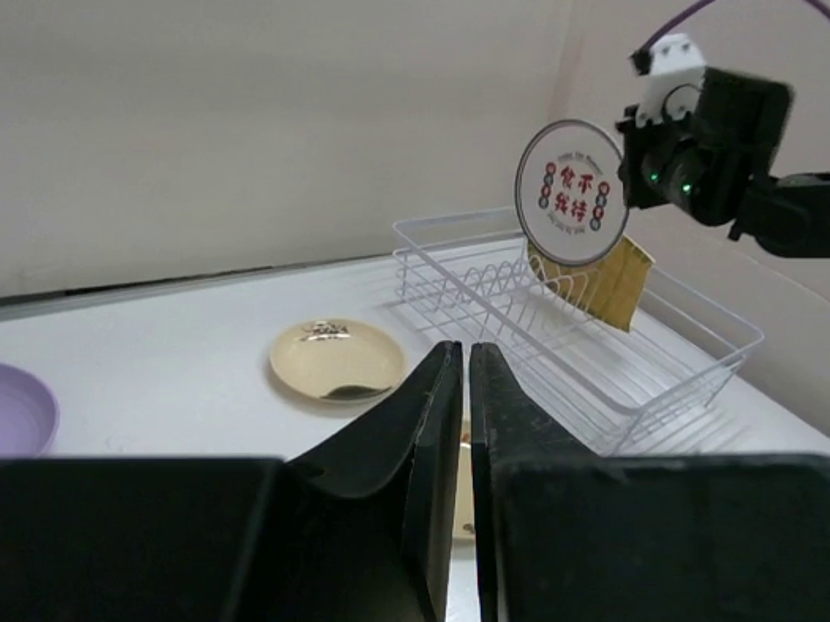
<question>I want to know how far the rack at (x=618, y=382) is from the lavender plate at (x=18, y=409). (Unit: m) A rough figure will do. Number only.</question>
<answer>0.65</answer>
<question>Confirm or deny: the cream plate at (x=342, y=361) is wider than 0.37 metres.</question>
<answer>No</answer>
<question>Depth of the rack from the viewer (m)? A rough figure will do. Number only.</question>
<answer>0.82</answer>
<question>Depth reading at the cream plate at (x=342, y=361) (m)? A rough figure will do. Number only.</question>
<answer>0.72</answer>
